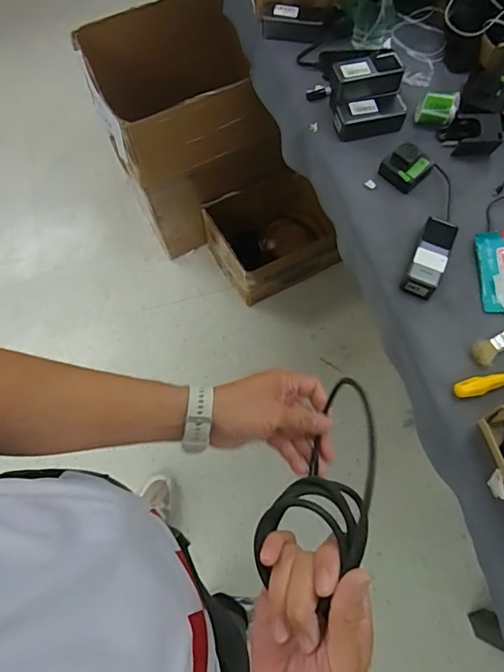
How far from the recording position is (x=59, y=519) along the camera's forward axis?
0.35 metres

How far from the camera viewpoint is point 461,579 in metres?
1.25

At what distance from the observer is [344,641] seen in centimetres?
30.9

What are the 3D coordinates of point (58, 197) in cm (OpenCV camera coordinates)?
(-71.7, -52.2, 174.6)

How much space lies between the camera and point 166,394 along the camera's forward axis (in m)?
0.45

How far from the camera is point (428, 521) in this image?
1.31m

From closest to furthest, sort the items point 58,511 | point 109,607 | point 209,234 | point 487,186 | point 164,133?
point 109,607 → point 58,511 → point 487,186 → point 164,133 → point 209,234

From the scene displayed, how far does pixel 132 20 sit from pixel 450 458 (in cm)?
131.9

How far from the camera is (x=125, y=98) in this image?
1.36 metres

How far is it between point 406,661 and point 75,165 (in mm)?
1924

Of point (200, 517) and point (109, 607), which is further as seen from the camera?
point (200, 517)

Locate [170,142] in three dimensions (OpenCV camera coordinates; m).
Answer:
(-0.207, -0.498, 1.173)

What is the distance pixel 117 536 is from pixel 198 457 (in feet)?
3.33

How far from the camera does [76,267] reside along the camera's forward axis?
1.61m

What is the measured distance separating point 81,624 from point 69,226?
1.59 metres

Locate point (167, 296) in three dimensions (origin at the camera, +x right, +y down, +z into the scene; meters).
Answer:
(-0.282, -0.138, 1.590)

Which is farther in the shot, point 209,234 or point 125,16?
point 209,234

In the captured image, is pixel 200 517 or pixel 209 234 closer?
pixel 200 517

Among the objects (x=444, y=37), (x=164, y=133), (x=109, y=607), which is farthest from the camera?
(x=164, y=133)

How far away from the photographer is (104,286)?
1.61m

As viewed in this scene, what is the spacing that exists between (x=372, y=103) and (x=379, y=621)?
1280mm

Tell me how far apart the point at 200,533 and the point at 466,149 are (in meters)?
1.14

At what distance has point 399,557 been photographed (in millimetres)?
1296
